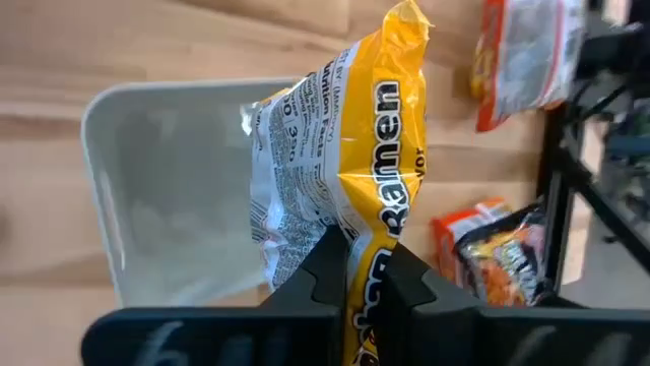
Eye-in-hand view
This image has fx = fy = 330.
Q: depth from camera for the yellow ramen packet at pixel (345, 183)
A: 3.2 in, roughly.
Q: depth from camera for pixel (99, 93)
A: 8.7 in, roughly.
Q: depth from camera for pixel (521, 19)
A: 12.5 in, roughly.
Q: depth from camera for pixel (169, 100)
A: 9.5 in, roughly.
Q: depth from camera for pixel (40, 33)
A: 7.9 in, roughly.
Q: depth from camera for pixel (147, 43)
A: 9.0 in, roughly.
